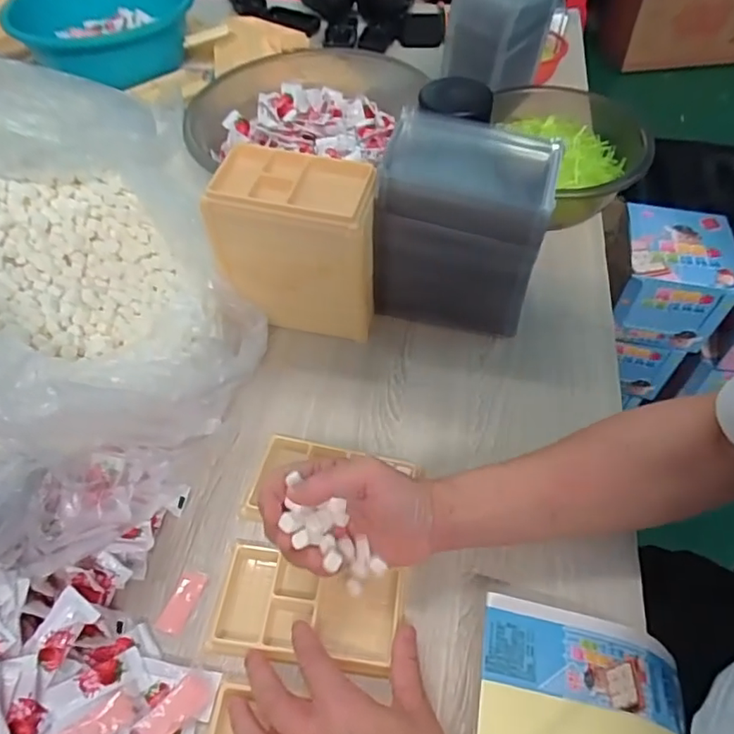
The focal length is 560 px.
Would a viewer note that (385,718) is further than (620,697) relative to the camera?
No

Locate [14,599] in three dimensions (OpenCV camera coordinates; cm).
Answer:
(-22.8, 15.1, 35.9)

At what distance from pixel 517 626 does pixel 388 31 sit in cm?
100.4

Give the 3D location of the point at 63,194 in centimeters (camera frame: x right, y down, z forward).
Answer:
(-32.9, -18.7, 60.2)

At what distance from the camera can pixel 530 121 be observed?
2.310 feet

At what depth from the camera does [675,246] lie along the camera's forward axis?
79.6cm

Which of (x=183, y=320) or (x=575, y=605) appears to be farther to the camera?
(x=183, y=320)

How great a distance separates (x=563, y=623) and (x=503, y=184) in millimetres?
372

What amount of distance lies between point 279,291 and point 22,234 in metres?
0.294

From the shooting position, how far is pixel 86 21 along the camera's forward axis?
3.298 feet

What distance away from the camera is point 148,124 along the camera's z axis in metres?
0.562

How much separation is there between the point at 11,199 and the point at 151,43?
0.462 m

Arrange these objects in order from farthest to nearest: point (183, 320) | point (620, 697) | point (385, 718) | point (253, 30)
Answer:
point (253, 30), point (183, 320), point (620, 697), point (385, 718)

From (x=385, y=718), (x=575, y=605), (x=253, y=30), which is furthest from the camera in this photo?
(x=253, y=30)

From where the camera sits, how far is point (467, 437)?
490 millimetres

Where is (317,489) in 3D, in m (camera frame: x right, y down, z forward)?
(-0.031, 0.076, 0.345)

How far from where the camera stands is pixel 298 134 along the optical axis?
0.703m

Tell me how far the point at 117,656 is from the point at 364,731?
0.582 ft

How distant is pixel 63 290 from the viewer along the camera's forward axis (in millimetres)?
563

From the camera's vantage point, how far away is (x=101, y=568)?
396mm

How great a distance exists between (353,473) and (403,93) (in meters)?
0.613

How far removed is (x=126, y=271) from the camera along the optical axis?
0.596 m

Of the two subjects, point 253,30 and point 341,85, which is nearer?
point 341,85
